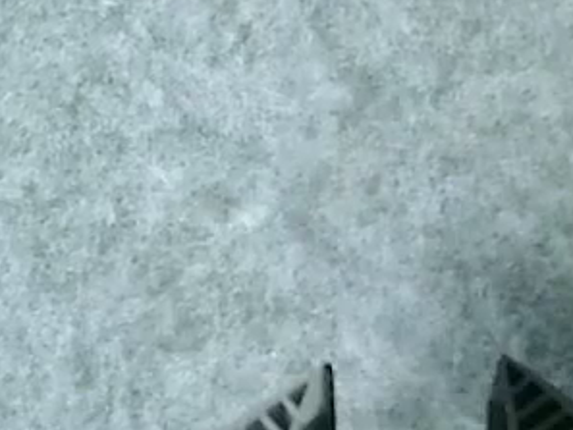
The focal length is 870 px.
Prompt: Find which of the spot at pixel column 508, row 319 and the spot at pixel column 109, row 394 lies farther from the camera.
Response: It's the spot at pixel column 109, row 394.

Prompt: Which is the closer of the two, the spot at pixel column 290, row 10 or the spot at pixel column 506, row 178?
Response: Going with the spot at pixel column 506, row 178.

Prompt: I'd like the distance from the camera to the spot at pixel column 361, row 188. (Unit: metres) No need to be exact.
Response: Estimated at 0.16 m.

